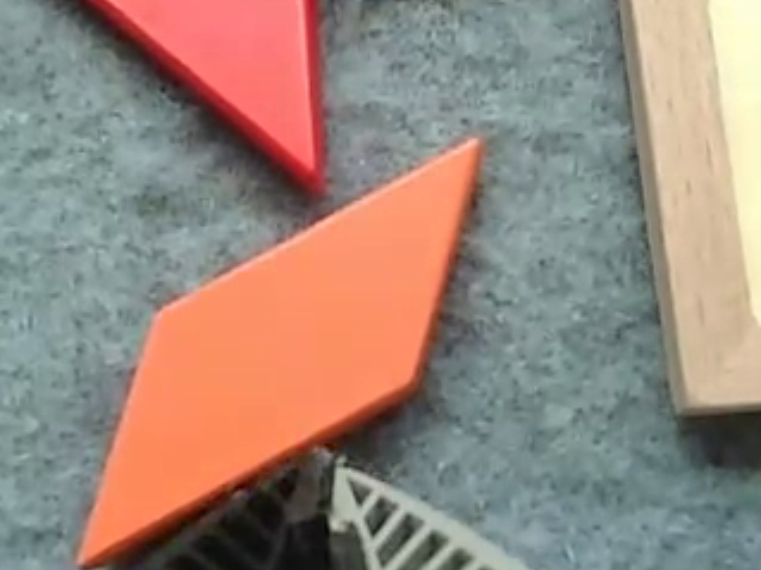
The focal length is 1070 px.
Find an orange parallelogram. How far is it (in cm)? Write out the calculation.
Location: (265, 363)
Opposite edges: (234, 271), (327, 438)
Span in pixels = √((327 − 234)² + (438 − 271)²) = 191 px
True span ≈ 2.5 cm
Distance = focal length × true span ÷ span in pixels = 1070 × 2.5 ÷ 191 = 14.0 cm
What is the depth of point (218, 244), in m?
0.15
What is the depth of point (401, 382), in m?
0.14
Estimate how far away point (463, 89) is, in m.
0.15
